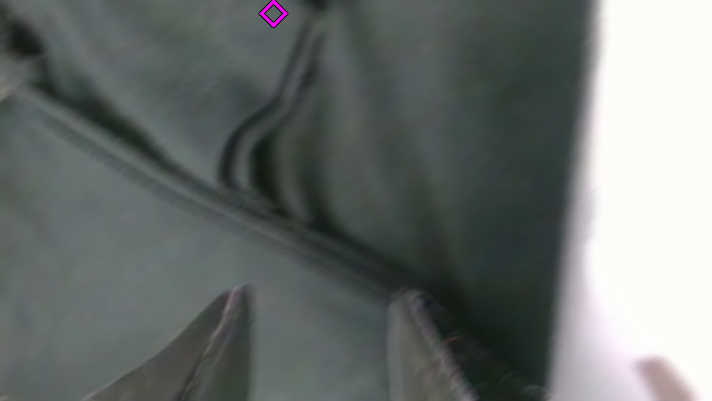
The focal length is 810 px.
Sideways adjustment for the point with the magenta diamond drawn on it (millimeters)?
To line the gripper up with the point with the magenta diamond drawn on it, it needs to move 9mm left.
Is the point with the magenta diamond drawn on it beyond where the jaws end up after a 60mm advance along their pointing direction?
no
